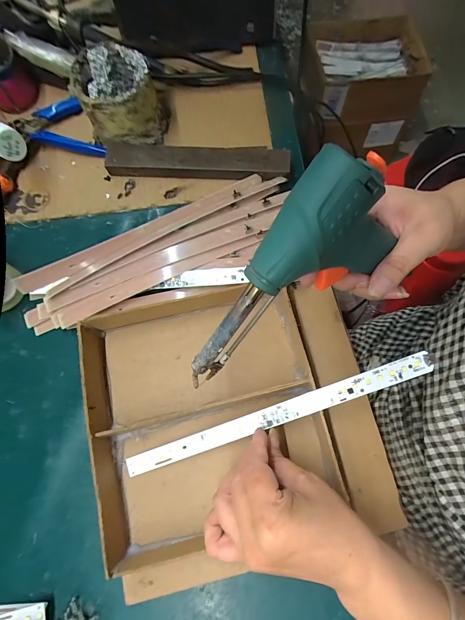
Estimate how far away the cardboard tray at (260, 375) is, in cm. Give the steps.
Opposite edges: (93, 488), (372, 411)
Physical size ~ 26.9 cm
Apparent size = sqrt((372 - 93)**2 + (488 - 411)**2) = 289 px
Focal length ~ 300 px
Distance = focal length * physical size / apparent size = 300 * 26.9 / 289 = 27.9 cm
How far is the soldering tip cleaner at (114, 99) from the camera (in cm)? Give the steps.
Opposite edges: (119, 43), (119, 142)
Physical size ~ 10.8 cm
Apparent size = 142 - 43 = 99 px
Distance = focal length * physical size / apparent size = 300 * 10.8 / 99 = 32.7 cm
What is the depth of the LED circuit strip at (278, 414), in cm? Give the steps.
Opposite edges: (127, 469), (433, 358)
Physical size ~ 28.9 cm
Apparent size = sqrt((433 - 127)**2 + (469 - 358)**2) = 326 px
Distance = focal length * physical size / apparent size = 300 * 28.9 / 326 = 26.6 cm
